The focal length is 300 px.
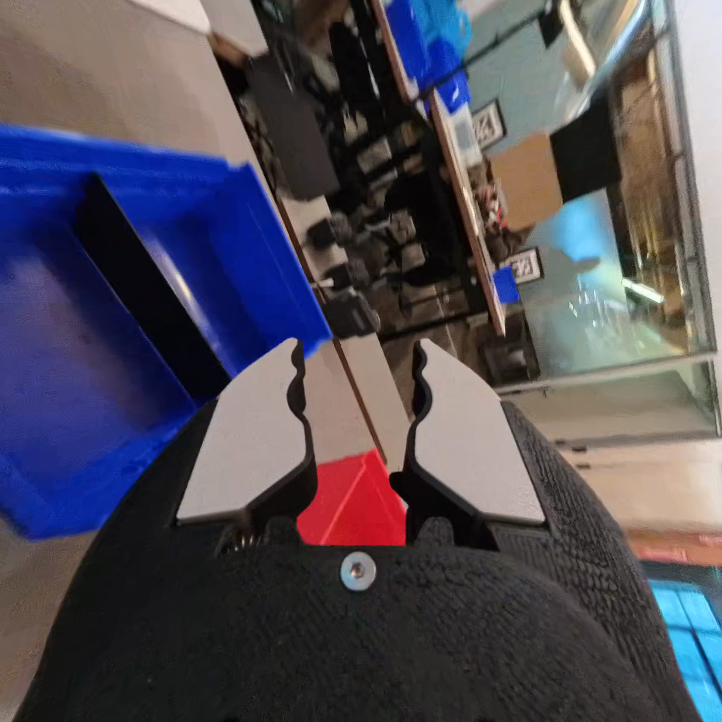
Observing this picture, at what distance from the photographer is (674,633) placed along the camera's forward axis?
3.773m

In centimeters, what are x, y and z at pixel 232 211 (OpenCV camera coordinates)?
(-15.1, -17.5, 35.6)

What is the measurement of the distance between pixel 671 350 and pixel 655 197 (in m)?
1.535

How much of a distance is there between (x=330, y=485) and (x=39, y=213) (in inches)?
14.72

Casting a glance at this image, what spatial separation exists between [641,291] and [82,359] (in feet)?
14.004

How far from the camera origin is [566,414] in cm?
381.3

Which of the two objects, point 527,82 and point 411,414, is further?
point 527,82

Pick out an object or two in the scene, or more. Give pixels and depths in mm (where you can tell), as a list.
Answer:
- blue bin (68, 331): 250 mm
- grey table (97, 70): 315 mm
- red bin (351, 504)
- black divider (148, 289): 259 mm

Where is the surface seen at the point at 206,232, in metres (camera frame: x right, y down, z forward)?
(-0.194, -0.161, 0.380)

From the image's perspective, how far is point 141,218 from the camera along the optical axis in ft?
1.009

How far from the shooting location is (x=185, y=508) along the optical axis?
6.3cm

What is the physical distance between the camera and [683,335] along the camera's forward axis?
3.089m

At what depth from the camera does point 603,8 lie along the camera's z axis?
2789 millimetres

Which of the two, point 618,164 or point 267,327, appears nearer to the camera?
point 267,327

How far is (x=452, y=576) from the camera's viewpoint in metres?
0.049

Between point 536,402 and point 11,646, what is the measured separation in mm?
4498

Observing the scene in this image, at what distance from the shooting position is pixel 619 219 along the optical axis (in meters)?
2.973

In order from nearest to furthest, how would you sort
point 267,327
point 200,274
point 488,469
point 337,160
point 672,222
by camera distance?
point 488,469 → point 200,274 → point 267,327 → point 337,160 → point 672,222
